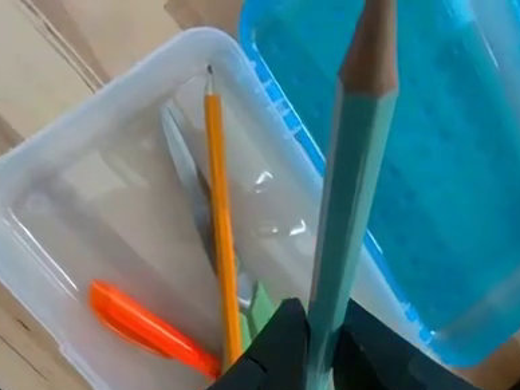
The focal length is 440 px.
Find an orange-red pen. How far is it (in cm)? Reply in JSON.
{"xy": [130, 320], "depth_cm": 21.2}
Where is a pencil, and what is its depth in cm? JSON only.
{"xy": [366, 98], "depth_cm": 5.7}
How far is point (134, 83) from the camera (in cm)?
20.1
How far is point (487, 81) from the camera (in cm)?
24.3
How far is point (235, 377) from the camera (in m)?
0.066
